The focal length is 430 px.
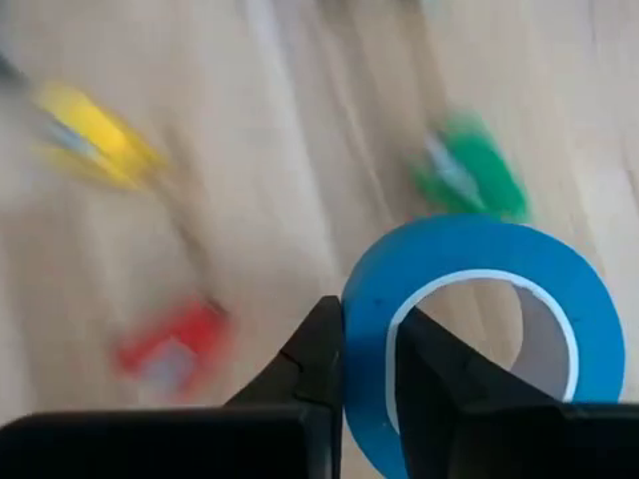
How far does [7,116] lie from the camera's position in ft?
0.62

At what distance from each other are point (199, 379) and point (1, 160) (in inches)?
5.17

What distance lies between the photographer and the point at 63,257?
183mm

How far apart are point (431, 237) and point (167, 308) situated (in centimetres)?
12.4

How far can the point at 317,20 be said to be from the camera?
173 mm

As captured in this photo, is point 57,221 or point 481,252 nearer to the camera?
point 481,252

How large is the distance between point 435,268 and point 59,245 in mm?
164

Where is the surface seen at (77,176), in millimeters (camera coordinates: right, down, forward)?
(-102, -27, 183)

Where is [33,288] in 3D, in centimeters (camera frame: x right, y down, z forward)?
(-12.1, 2.1, 18.4)

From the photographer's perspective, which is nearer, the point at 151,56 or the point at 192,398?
the point at 192,398

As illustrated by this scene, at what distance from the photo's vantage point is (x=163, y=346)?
6.48 inches

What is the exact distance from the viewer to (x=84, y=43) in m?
0.19

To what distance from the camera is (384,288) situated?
0.09m

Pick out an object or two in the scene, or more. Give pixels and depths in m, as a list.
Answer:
- blue tape roll [479,246]: 0.090 m

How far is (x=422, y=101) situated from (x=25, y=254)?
0.580ft

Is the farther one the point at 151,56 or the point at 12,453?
the point at 151,56

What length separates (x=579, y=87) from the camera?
6.21 inches

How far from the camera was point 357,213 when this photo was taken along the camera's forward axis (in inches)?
6.55
